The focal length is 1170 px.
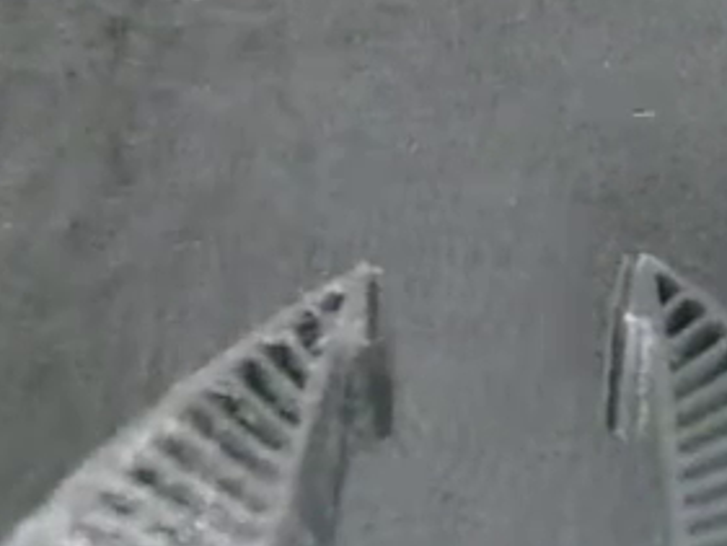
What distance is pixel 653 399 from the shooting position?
109 mm

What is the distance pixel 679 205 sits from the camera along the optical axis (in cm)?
15.9

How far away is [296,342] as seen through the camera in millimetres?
117

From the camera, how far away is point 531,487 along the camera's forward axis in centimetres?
16.0

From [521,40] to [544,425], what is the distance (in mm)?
55

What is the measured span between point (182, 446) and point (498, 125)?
79 millimetres

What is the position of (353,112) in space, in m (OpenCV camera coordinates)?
(-0.002, -0.023, 0.171)

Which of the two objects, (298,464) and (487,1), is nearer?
(298,464)

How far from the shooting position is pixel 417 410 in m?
0.165

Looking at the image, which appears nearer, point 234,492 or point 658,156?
point 234,492

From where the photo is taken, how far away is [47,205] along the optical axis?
181 mm

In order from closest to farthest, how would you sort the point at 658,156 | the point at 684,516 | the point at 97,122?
1. the point at 684,516
2. the point at 658,156
3. the point at 97,122

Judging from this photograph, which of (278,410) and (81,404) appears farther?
(81,404)

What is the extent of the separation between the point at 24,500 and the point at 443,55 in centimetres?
8.7

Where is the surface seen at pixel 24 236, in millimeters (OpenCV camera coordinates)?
(-50, -6, 181)

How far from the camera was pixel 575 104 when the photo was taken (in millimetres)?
164

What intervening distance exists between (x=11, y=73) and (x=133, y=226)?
0.032 metres

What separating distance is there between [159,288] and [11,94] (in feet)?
0.128

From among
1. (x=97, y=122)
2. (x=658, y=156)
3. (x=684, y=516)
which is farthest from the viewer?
(x=97, y=122)

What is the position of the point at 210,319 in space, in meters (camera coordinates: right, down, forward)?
(-0.022, 0.006, 0.173)

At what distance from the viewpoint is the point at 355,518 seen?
165 millimetres

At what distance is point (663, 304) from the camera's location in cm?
12.1
